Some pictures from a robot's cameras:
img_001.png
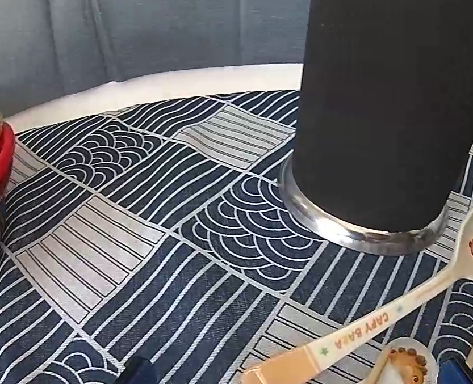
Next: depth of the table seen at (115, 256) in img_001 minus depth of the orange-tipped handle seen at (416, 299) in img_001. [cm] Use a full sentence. The camera's distance to the table seen at (115, 256) in img_001 is greater than its distance to the orange-tipped handle seen at (416, 299) in img_001 by 5.0 cm.
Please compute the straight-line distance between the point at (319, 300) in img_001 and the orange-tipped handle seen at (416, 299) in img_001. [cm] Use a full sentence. The orange-tipped handle seen at (416, 299) in img_001 lies at a distance from the point at (319, 300) in img_001 of about 4.8 cm.
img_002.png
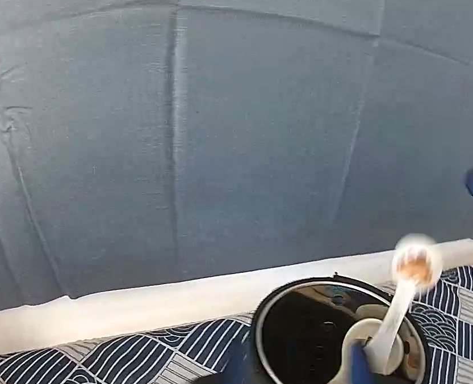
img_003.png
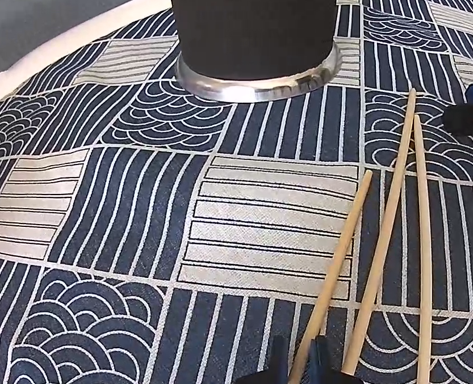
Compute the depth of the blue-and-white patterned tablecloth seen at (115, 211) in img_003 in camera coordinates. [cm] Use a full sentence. The distance between the lens and the blue-and-white patterned tablecloth seen at (115, 211) in img_003 is 17.2 cm.
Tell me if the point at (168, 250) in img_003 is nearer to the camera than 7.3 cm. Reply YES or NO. NO
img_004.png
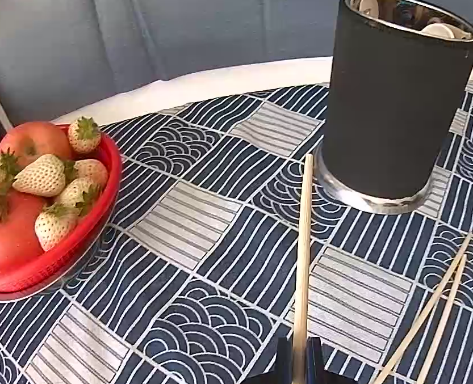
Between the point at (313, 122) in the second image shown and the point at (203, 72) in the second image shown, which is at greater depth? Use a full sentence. Between the point at (313, 122) in the second image shown and the point at (203, 72) in the second image shown, the more distant from the lens is the point at (313, 122) in the second image shown.
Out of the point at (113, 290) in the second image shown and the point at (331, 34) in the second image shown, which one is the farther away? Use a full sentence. Out of the point at (113, 290) in the second image shown and the point at (331, 34) in the second image shown, the one further from the camera is the point at (113, 290) in the second image shown.
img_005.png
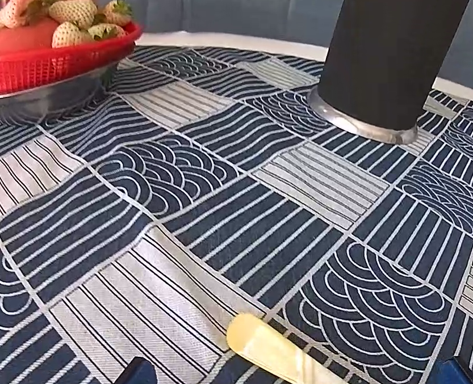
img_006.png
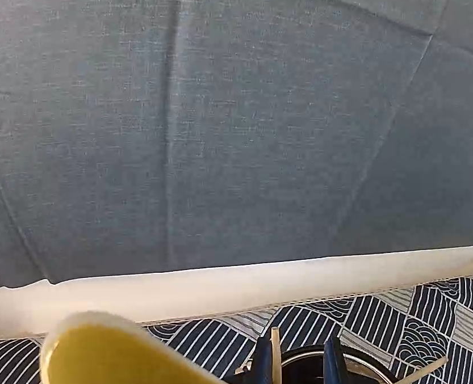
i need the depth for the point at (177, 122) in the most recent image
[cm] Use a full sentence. The estimated depth of the point at (177, 122) in the most recent image from the camera is 26.9 cm.
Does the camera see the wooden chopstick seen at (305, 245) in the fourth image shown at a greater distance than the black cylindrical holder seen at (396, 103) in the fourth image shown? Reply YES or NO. NO
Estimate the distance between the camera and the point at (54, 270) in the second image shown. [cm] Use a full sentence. The camera sees the point at (54, 270) in the second image shown at a depth of 35.6 cm.
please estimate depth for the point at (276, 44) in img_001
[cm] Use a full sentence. The point at (276, 44) in img_001 appears at a camera distance of 38.3 cm.
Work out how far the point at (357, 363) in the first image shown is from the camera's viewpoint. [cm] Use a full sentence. Measured from the camera, the point at (357, 363) in the first image shown is 13.4 cm away.
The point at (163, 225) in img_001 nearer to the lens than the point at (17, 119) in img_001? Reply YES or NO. YES
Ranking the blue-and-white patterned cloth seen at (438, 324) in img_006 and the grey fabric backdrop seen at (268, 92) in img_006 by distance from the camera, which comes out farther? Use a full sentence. Between the blue-and-white patterned cloth seen at (438, 324) in img_006 and the grey fabric backdrop seen at (268, 92) in img_006, the one lying at greater depth is the blue-and-white patterned cloth.
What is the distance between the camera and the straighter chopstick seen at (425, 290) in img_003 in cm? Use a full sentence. The straighter chopstick seen at (425, 290) in img_003 appears at a camera distance of 12.2 cm.
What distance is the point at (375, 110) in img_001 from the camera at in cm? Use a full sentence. In camera coordinates, the point at (375, 110) in img_001 has a depth of 14.4 cm.
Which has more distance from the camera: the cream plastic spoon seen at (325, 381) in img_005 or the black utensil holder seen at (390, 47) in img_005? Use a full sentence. Of the black utensil holder seen at (390, 47) in img_005 and the cream plastic spoon seen at (325, 381) in img_005, the one farther from the camera is the black utensil holder.
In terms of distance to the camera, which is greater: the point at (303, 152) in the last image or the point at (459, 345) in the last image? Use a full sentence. Between the point at (303, 152) in the last image and the point at (459, 345) in the last image, the object deeper in the scene is the point at (459, 345) in the last image.
